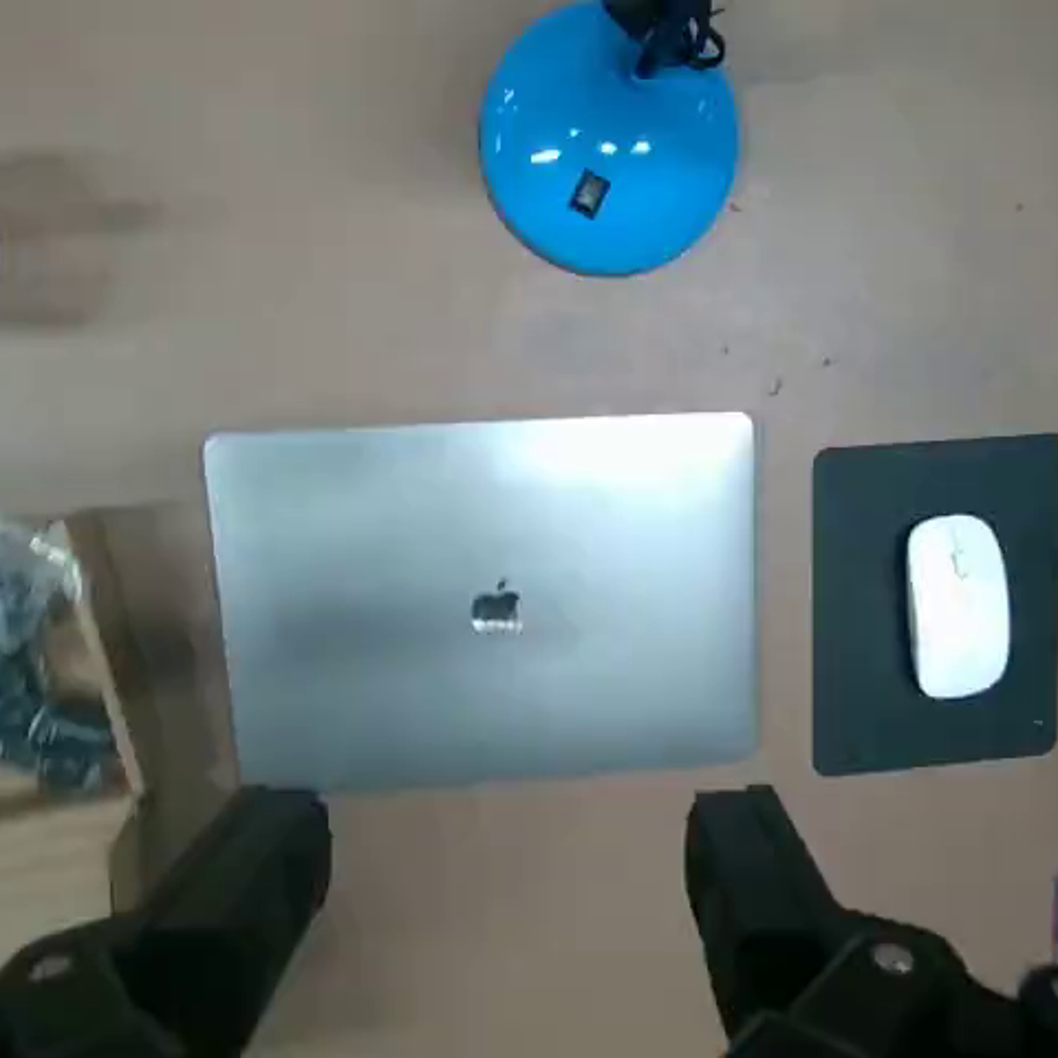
width (the silver laptop): 21 centimeters
Euclidean distance the blue lamp @ x=609, y=120 to the silver laptop @ x=472, y=600: 27 centimeters
the silver laptop measured length: 30 centimeters
depth at the silver laptop: 49 centimeters
